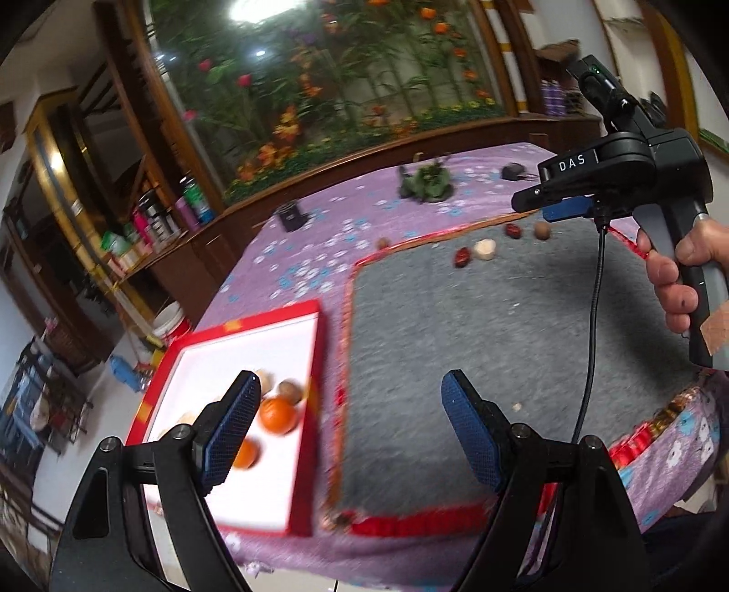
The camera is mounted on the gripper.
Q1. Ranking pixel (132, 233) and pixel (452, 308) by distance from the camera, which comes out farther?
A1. I'd go with pixel (132, 233).

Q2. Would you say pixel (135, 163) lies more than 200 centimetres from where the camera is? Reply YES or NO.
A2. YES.

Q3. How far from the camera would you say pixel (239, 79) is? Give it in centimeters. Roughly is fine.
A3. Close to 107 centimetres.

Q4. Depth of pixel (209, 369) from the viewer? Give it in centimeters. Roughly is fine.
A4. Its depth is about 34 centimetres.

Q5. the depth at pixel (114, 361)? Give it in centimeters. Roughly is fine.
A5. I'd estimate 156 centimetres.

